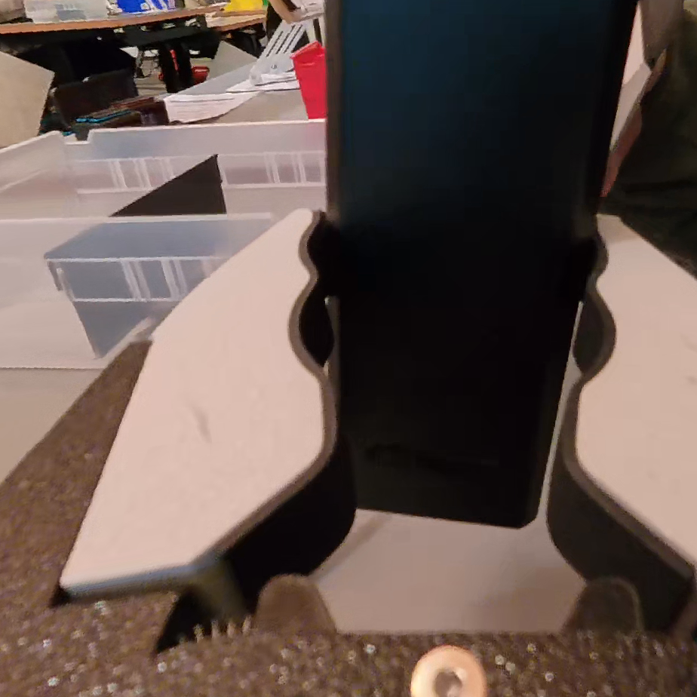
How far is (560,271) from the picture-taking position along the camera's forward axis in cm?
10.7

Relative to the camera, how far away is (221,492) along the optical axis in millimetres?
75

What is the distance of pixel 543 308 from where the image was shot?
0.111 meters

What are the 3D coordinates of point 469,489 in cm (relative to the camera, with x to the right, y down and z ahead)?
(2.9, 3.1, 13.8)

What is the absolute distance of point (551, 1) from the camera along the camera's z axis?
8.2cm

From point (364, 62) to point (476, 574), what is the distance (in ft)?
0.646

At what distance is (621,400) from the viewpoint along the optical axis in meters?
0.077

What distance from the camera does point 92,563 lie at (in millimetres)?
70

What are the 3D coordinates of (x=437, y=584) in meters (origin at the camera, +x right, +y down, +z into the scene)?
(0.036, 0.086, 0.235)

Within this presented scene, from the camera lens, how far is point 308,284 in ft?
0.341

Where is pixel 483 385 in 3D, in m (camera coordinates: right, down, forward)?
(0.029, 0.007, 0.123)

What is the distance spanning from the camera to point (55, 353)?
40.5 cm

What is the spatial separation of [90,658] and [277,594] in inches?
0.64

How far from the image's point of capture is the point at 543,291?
0.359 ft
